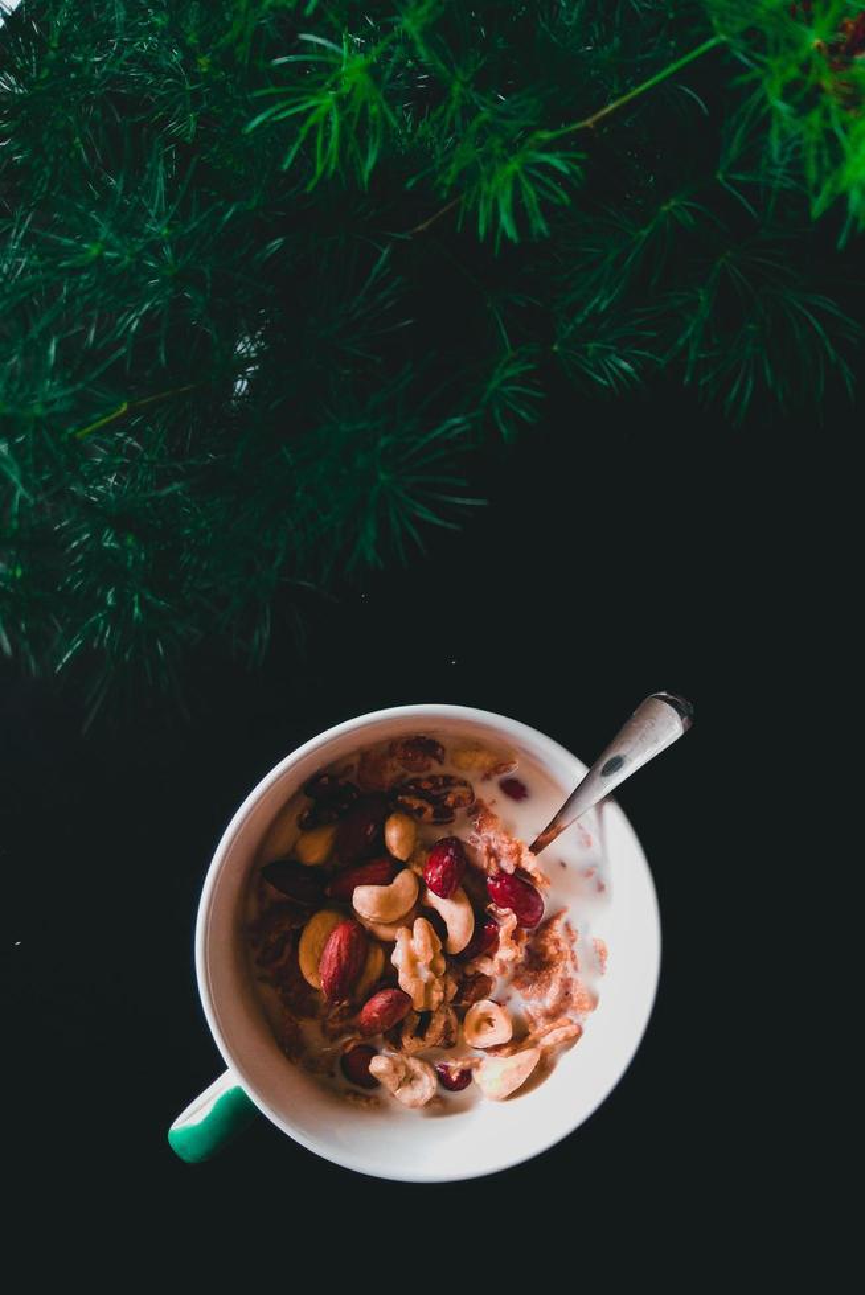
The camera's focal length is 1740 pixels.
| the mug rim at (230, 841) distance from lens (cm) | 43.6 |
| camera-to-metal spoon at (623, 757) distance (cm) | 43.3 |
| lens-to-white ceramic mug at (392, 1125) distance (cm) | 45.8 |
